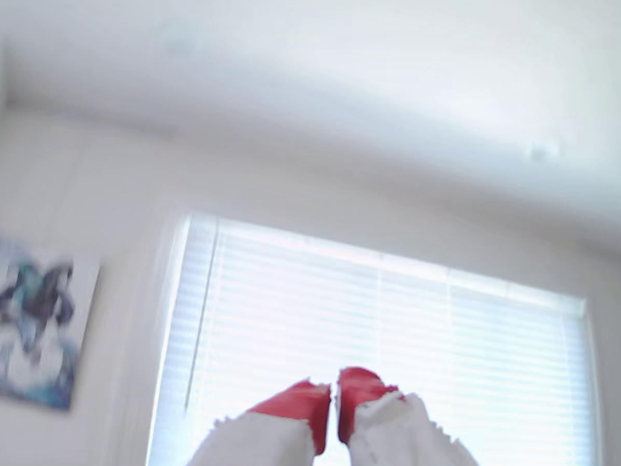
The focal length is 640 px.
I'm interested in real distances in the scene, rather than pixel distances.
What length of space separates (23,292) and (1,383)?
0.173 metres

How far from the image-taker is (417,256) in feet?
4.431

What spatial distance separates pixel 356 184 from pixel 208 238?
0.357m

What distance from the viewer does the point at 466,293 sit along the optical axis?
1357 millimetres

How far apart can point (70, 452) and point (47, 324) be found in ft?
0.740

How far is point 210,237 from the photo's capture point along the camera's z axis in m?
1.223

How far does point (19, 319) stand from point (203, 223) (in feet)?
1.331

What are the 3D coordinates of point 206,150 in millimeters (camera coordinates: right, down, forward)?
(-215, -172, 1307)

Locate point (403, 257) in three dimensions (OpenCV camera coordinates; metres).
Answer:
(0.196, 0.051, 1.336)

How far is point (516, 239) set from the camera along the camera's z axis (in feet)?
4.859

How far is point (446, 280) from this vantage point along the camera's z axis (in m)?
1.357

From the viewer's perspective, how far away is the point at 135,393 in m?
0.991

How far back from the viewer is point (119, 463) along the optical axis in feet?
3.023

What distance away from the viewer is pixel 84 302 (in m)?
1.040

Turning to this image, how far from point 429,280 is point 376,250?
137 mm

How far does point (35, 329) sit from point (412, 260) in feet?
2.530

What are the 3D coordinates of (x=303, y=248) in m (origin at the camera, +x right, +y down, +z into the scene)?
(-0.014, 0.030, 1.278)

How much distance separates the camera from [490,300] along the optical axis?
1.372m
